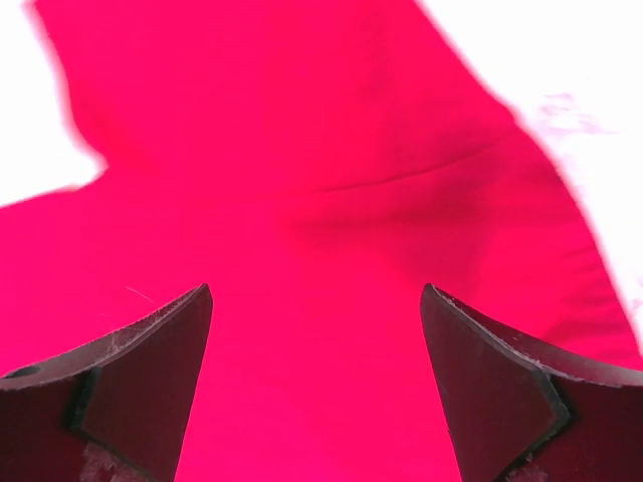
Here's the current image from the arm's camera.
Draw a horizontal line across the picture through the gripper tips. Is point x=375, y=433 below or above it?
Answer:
below
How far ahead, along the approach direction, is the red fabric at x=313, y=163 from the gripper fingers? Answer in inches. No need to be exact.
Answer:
3 inches
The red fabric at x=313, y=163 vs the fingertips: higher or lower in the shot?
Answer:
higher
